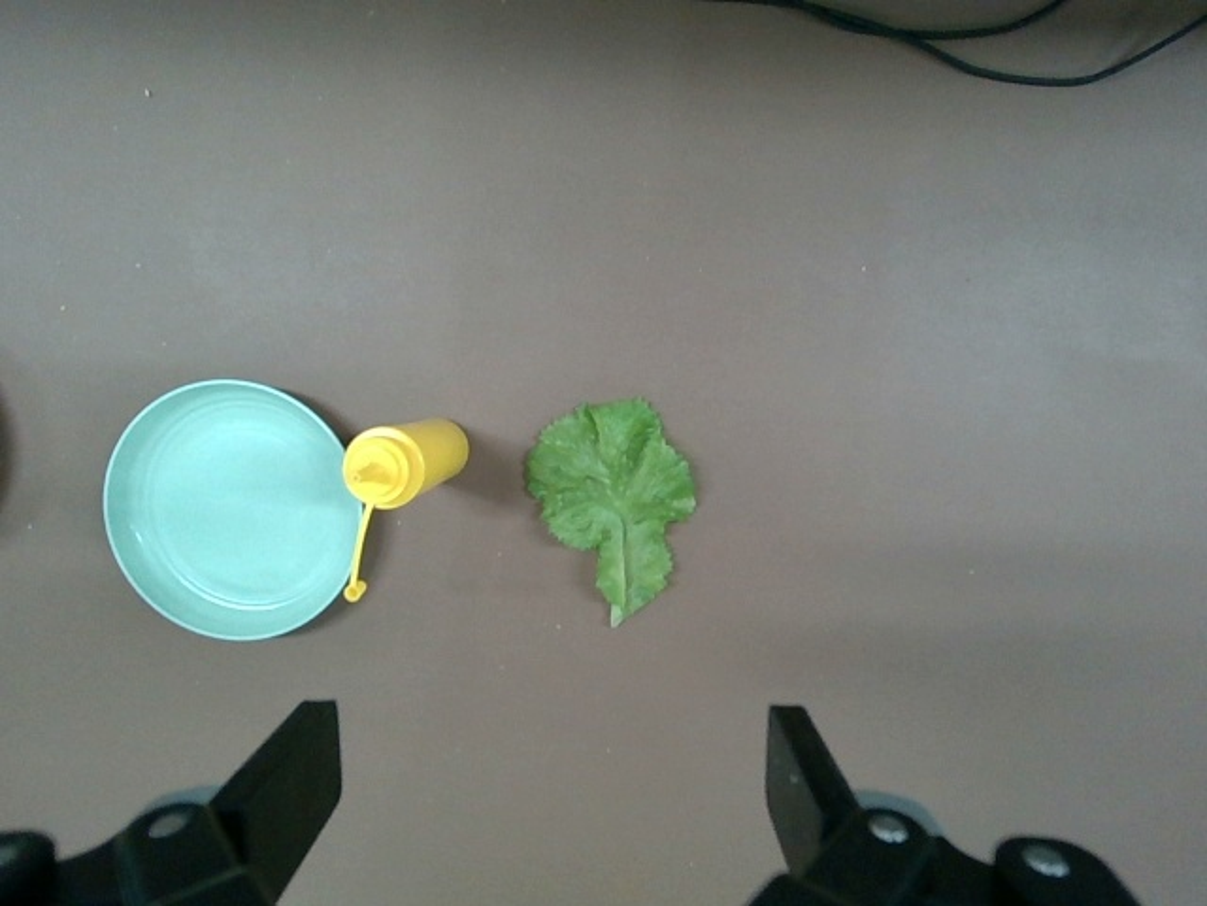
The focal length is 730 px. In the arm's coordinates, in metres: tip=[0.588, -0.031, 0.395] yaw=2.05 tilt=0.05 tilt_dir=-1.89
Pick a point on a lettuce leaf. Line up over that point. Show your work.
Lettuce leaf: at (611, 482)
Spot straight below the gripper: (607, 495)
Gap right in the image: about 0.003 m
Gap up in the image: about 0.011 m
Image right, in the arm's axes = (cos(yaw), sin(yaw)) = (cos(2.05), sin(2.05)) = (-0.461, 0.887)
Image up, in the arm's axes = (-sin(yaw), cos(yaw)) = (-0.887, -0.461)
Move = gap right * image right + gap up * image up = 0.003 * (-0.461, 0.887) + 0.011 * (-0.887, -0.461) = (-0.011, -0.002) m
Target = tip + move = (0.588, -0.031) + (-0.011, -0.002) = (0.577, -0.033) m
Distance to move = sqrt((-0.011)^2 + (-0.002)^2) = 0.011 m
Lined up before the move (within 0.02 m)? 0.011 < 0.02, so yes
